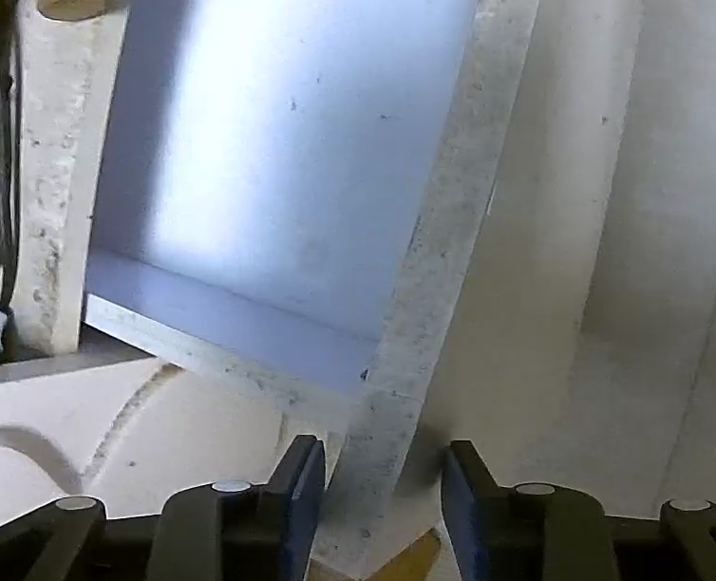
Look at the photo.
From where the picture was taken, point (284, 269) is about 0.282m away.
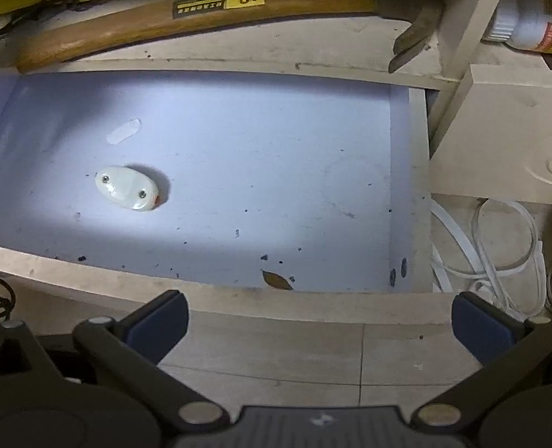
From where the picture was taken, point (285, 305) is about 0.195m away.
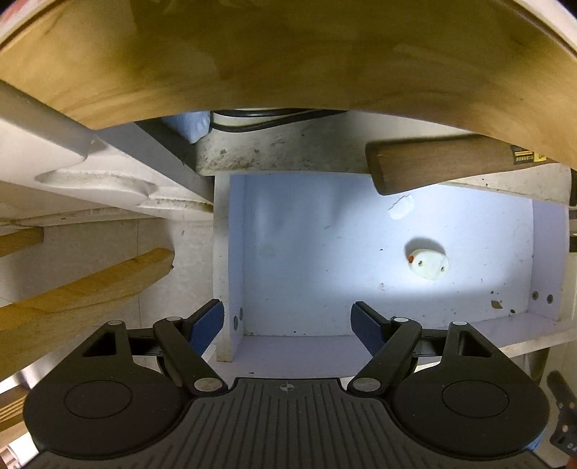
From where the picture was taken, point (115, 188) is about 0.113m away.
